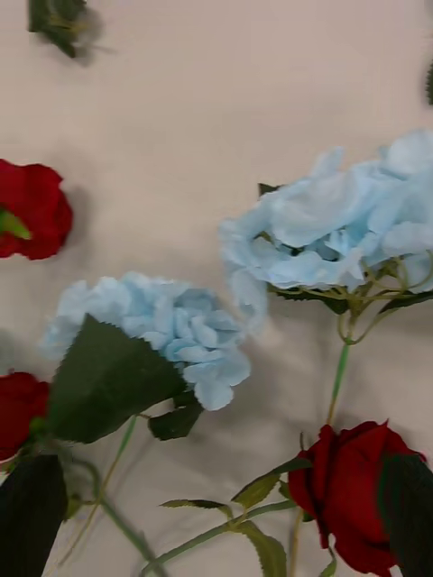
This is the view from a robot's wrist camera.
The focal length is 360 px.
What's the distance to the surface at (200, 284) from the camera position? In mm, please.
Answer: About 293 millimetres.
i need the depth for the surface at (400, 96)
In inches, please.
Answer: About 9 inches.
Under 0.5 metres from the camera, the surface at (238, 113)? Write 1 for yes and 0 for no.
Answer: 1
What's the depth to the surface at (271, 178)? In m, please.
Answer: About 0.27 metres.
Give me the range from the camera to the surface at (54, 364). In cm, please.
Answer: About 35 centimetres.
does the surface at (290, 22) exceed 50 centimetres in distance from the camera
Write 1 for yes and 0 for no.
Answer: 0
